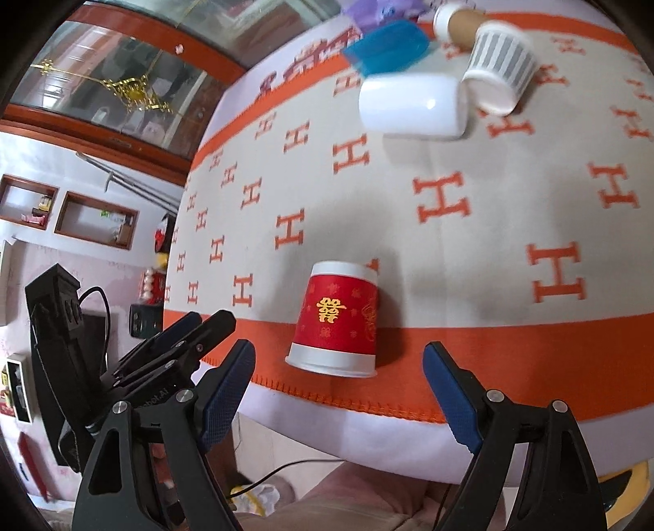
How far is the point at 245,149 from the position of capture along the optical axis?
1.335 ft

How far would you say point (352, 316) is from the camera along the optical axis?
6.79 inches

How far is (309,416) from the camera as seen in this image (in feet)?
0.78

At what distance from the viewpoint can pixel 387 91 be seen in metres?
0.17

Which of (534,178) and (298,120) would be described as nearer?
(534,178)

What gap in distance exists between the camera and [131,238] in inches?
49.28

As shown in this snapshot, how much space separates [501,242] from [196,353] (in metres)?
0.23

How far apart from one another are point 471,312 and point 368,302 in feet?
0.26

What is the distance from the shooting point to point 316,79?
0.33 m

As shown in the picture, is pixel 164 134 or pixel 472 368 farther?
pixel 164 134

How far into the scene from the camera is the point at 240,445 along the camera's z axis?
1.45m

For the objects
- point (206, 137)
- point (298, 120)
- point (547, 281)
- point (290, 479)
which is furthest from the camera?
point (290, 479)

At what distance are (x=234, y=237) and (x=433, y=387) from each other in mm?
353

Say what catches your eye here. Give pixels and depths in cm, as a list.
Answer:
- red paper cup [337, 322]: 16.9 cm

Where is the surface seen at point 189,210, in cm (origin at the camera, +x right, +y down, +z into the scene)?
(-36.2, -17.1, 51.8)

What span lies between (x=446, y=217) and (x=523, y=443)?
0.664ft

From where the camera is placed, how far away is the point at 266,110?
1.316ft

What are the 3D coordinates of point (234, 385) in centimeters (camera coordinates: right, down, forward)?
(-4.3, 4.3, 9.1)
